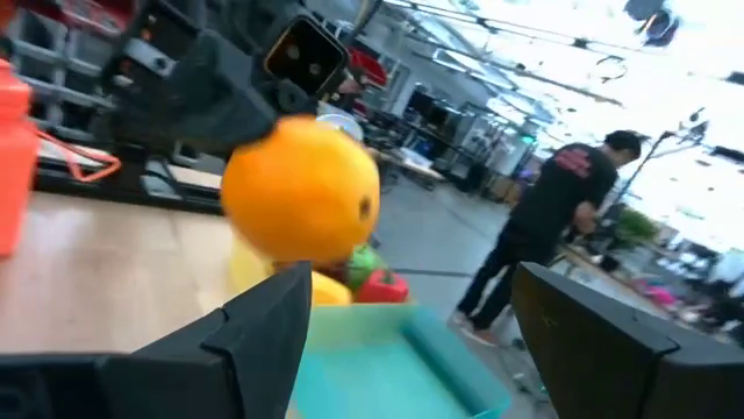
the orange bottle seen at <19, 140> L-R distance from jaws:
left 0.34m
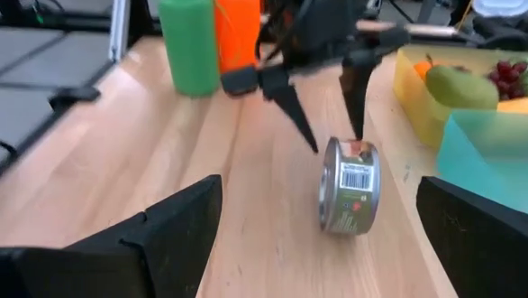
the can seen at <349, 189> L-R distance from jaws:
right 0.03m
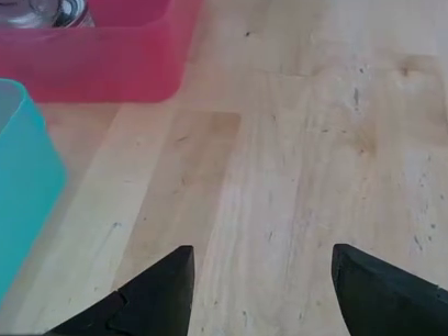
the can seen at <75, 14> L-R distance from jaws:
left 0.13m
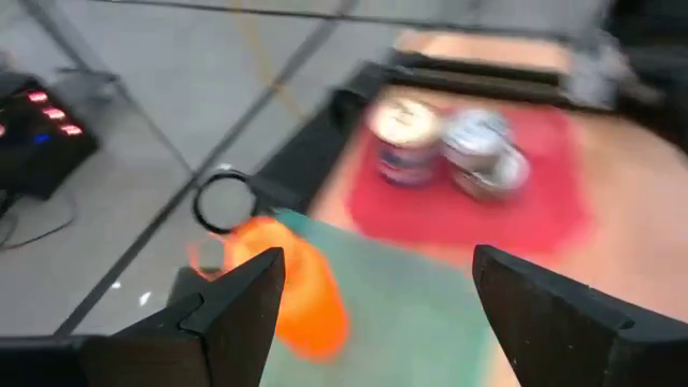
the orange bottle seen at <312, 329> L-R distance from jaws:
left 0.04m
